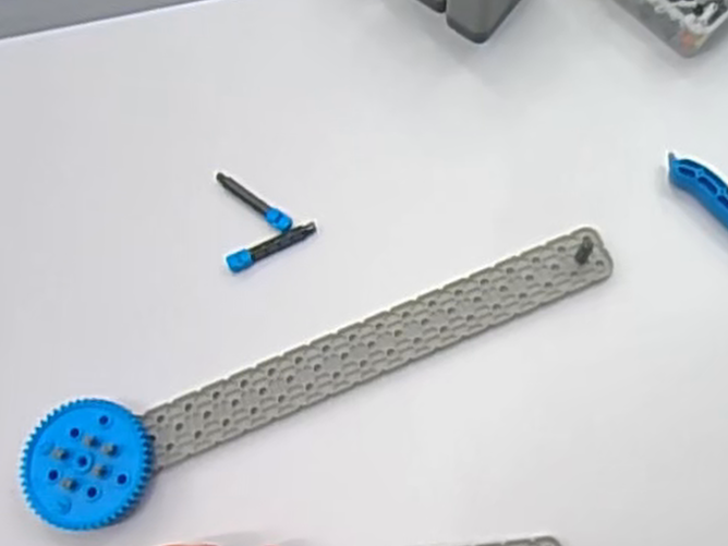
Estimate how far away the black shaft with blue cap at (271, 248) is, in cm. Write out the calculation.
Edge pixels: (226, 267), (317, 227)
Physical span ≈ 4.6 cm
Apparent span = √((317 - 226)² + (267 - 227)²) = 99 px
Focal length ≈ 870 px
Depth = focal length · physical span / apparent span = 870 · 4.6 / 99 = 40.4 cm
